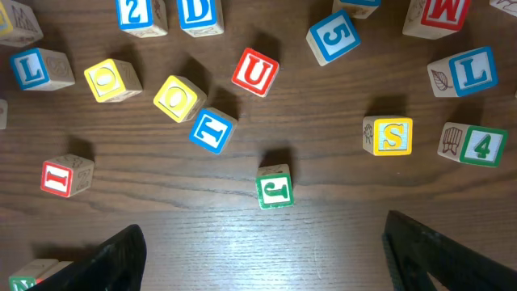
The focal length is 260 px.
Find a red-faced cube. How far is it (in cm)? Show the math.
Pixel: (255, 73)
Opposite edges: (238, 63), (273, 81)
Apparent span = √((273 - 238)² + (81 - 63)²) = 39 px
Real span ≈ 3.1 cm
Depth = focal length · real span / apparent span = 260 · 3.1 / 39 = 20.7 cm
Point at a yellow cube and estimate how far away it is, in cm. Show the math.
Pixel: (111, 78)
Opposite edges: (92, 90), (134, 71)
Apparent span = √((134 - 92)² + (90 - 71)²) = 46 px
Real span ≈ 3.9 cm
Depth = focal length · real span / apparent span = 260 · 3.9 / 46 = 22.0 cm
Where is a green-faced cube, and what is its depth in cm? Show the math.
Pixel: (273, 176)
Opposite edges: (271, 166), (277, 207)
Apparent span = √((277 - 271)² + (207 - 166)²) = 41 px
Real span ≈ 3.6 cm
Depth = focal length · real span / apparent span = 260 · 3.6 / 41 = 22.8 cm
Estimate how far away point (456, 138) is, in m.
0.214
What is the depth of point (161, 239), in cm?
27.9
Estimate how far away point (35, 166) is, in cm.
27.7
